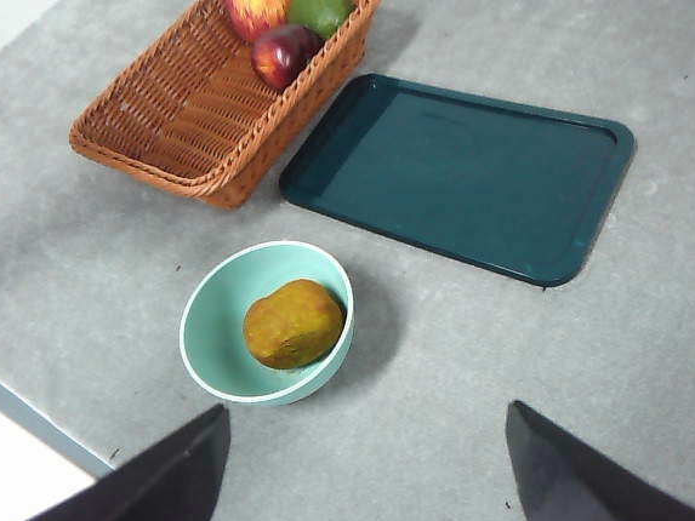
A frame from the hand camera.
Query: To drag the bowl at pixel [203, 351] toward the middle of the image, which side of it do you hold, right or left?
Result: right
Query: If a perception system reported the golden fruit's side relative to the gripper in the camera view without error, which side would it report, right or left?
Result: left
